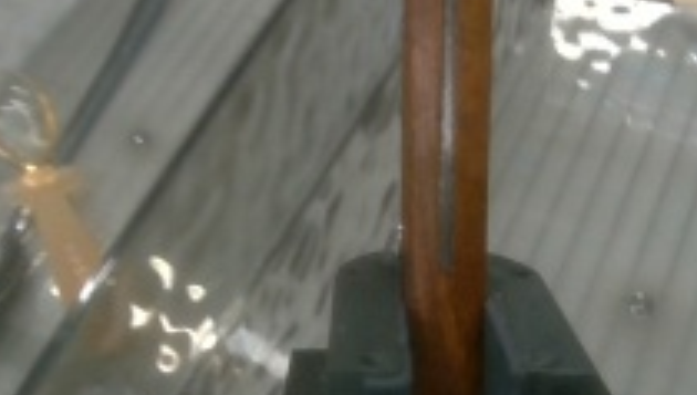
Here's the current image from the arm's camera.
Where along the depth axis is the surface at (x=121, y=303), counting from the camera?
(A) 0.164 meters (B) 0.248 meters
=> A
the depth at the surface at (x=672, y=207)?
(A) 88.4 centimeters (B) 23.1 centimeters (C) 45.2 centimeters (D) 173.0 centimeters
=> B
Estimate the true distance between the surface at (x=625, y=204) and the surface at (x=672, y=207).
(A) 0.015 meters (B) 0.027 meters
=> A
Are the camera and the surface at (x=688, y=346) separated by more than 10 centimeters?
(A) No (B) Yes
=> B
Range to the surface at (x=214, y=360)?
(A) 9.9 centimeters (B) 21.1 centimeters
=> B
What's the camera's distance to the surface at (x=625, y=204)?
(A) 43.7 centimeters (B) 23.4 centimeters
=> B
